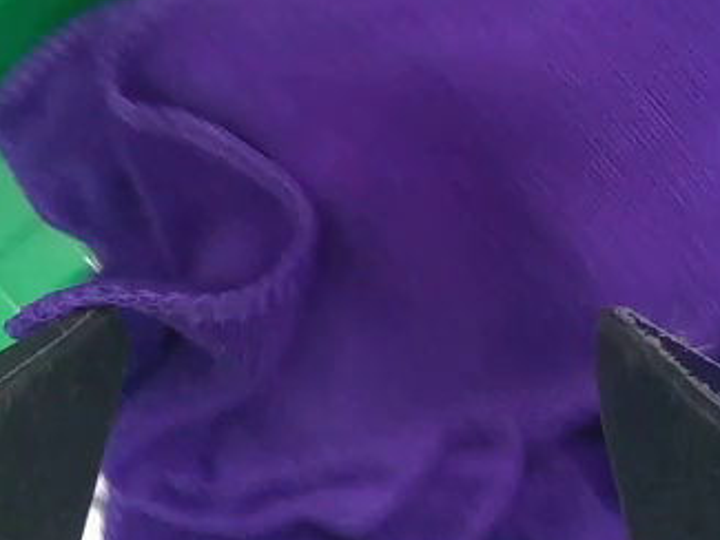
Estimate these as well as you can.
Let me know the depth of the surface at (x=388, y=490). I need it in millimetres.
191mm.
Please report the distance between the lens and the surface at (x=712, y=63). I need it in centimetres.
14.7cm.
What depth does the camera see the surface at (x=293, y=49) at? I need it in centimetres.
17.2cm.
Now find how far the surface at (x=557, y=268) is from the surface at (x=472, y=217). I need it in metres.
0.019m.
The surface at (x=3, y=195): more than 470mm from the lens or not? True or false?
False.
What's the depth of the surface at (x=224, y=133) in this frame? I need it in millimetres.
178mm.
